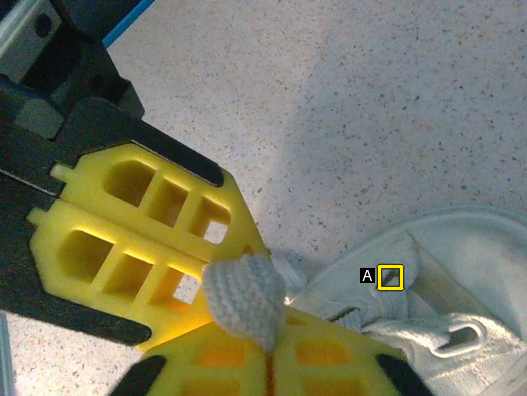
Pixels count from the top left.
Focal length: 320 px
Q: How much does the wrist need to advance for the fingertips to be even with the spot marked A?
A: 5.9 cm
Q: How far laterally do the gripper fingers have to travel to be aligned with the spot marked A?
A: right: 6.1 cm
